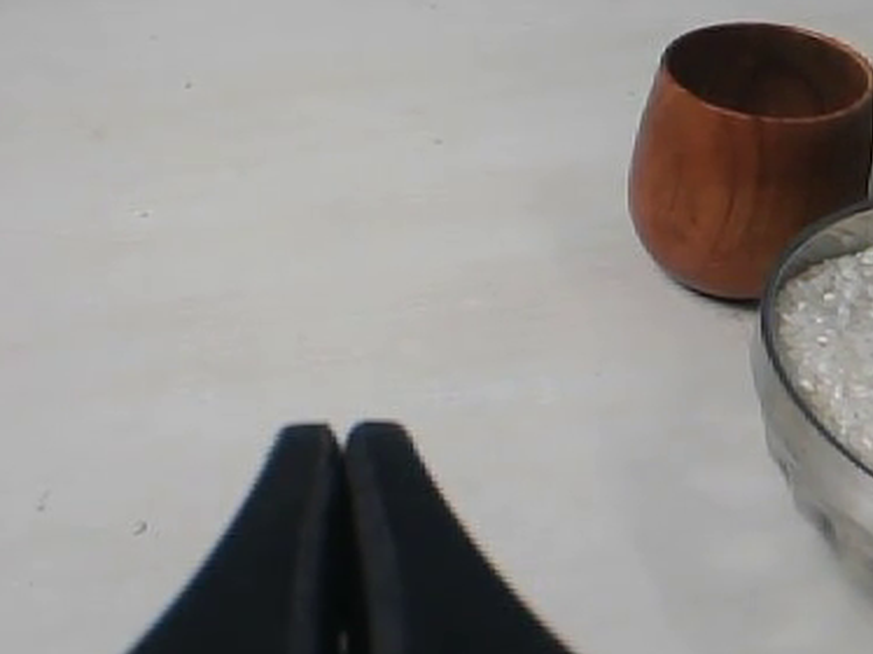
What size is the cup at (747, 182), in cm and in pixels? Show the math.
Physical size ≈ 9.7 cm
Edges: (724, 300), (779, 25)
Size in pixels = √((779 − 724)² + (300 − 25)²) = 280 px
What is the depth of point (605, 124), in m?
0.495
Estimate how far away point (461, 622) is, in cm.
7.9
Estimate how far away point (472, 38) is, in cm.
56.6
